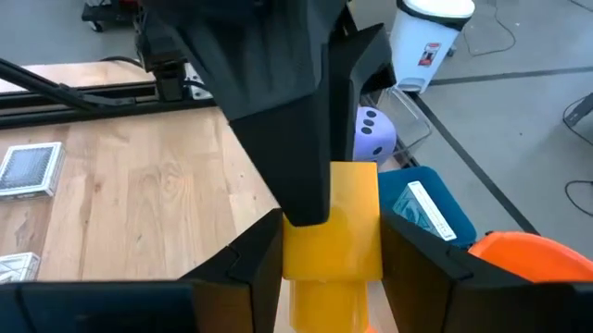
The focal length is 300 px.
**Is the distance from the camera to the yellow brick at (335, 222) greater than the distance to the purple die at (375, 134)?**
no

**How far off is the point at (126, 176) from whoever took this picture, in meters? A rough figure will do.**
0.45 m

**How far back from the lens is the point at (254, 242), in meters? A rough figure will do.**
0.07 m

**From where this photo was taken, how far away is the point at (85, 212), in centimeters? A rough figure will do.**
41 cm

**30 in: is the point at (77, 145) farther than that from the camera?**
no

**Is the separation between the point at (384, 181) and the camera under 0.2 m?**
no

